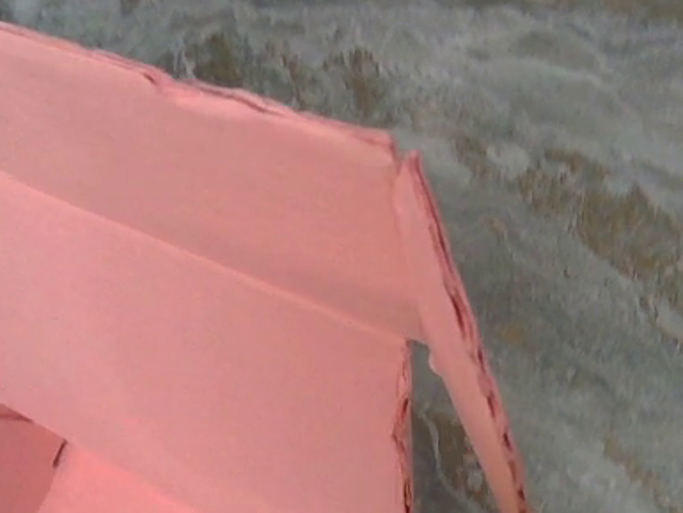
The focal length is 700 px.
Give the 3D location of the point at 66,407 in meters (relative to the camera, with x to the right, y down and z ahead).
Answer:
(-0.071, 0.039, 0.183)

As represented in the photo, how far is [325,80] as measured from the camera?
0.286m

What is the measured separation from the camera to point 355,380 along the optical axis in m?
0.104

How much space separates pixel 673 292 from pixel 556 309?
38 millimetres

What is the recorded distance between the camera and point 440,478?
218 millimetres

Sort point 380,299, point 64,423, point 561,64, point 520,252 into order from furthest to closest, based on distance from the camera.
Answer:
point 561,64 > point 520,252 > point 64,423 > point 380,299

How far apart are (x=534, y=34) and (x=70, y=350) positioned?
0.202 metres

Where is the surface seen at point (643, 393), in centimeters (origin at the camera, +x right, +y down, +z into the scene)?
(9.5, 4.3, 20.8)

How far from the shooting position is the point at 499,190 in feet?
0.810

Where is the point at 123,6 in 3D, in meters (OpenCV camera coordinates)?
(-0.099, -0.114, 0.333)

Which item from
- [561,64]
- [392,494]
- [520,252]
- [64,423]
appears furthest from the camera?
[561,64]

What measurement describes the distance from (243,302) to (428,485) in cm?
13.8

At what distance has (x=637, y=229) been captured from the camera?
0.227m

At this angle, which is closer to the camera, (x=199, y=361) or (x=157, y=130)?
(x=157, y=130)

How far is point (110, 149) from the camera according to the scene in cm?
9.8

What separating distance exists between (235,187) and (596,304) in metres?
0.166

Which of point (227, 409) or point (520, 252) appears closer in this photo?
point (227, 409)

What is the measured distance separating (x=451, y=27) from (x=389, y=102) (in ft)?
0.129

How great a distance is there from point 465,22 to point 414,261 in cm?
21.9

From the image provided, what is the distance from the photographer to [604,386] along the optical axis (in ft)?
0.698

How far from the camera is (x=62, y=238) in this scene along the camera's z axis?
0.123m

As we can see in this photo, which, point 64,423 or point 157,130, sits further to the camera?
point 64,423

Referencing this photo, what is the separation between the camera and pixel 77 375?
0.536ft
